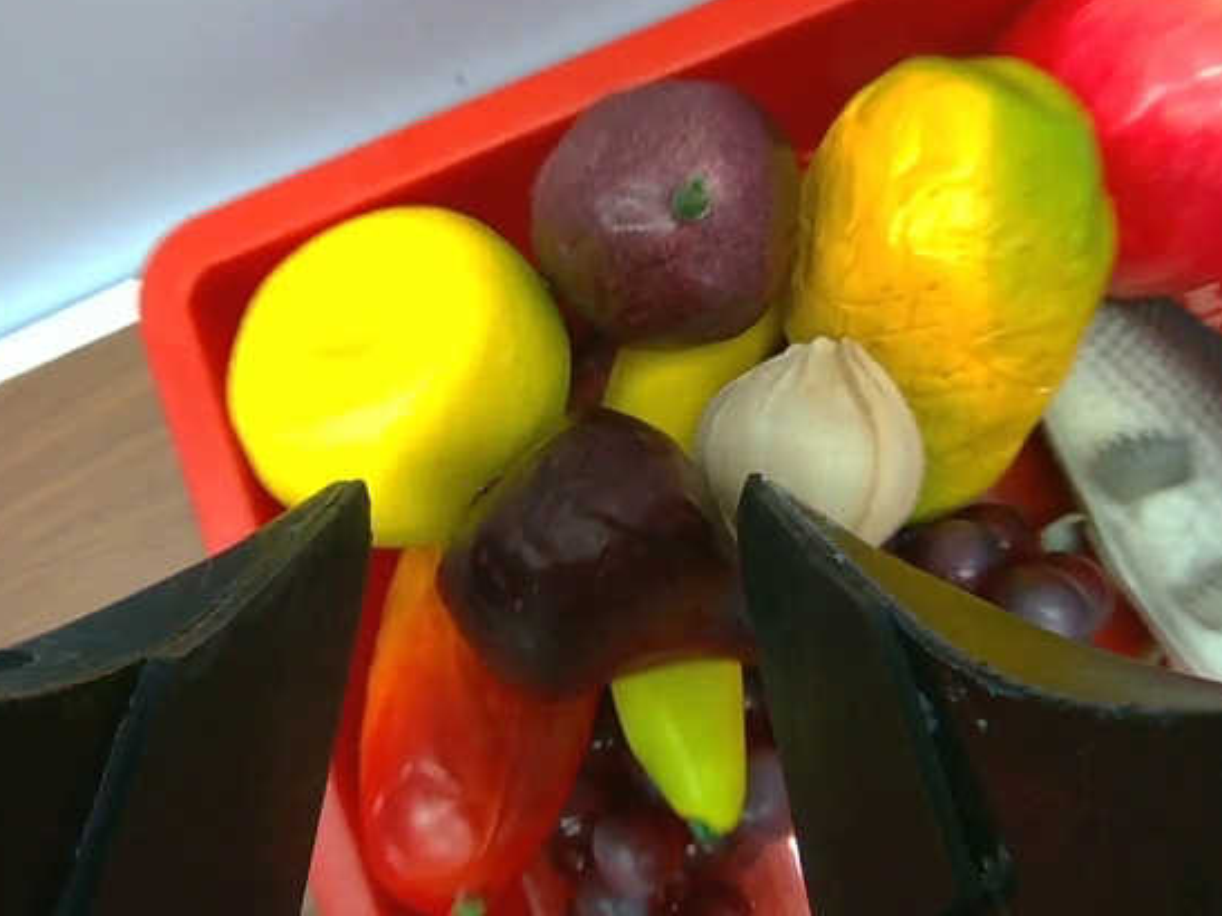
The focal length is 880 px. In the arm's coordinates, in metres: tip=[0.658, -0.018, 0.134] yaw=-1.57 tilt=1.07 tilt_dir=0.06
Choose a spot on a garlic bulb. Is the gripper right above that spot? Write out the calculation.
Garlic bulb: at (816, 418)
Where the gripper would land: (550, 499)
Error right in the image ≈ 0.047 m
Error up in the image ≈ 0.015 m
Image right, in the arm's axes = (cos(yaw), sin(yaw)) = (cos(-1.57), sin(-1.57)) = (0.001, -1.000)
Image up, in the arm's axes = (-sin(yaw), cos(yaw)) = (1.000, 0.001)
Move = error right · image right + error up · image up = 0.047 · (0.001, -1.000) + 0.015 · (1.000, 0.001) = (0.015, -0.047) m
New position = tip + move = (0.658, -0.018) + (0.015, -0.047) = (0.673, -0.065) m
Distance to move = √(0.015² + (-0.047)²) = 0.049 m
Lined up (within 0.02 m)? 0.049 ≥ 0.02, so no
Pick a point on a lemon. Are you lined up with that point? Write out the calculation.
Lemon: at (398, 363)
Where the gripper would land: (550, 499)
Error right in the image ≈ -0.031 m
Error up in the image ≈ 0.028 m
Image right, in the arm's axes = (cos(yaw), sin(yaw)) = (cos(-1.57), sin(-1.57)) = (0.001, -1.000)
Image up, in the arm's axes = (-sin(yaw), cos(yaw)) = (1.000, 0.001)
Move = error right · image right + error up · image up = -0.031 · (0.001, -1.000) + 0.028 · (1.000, 0.001) = (0.028, 0.031) m
New position = tip + move = (0.658, -0.018) + (0.028, 0.031) = (0.686, 0.013) m
Distance to move = √(0.028² + 0.031²) = 0.042 m
Lined up (within 0.02 m)? 0.042 ≥ 0.02, so no
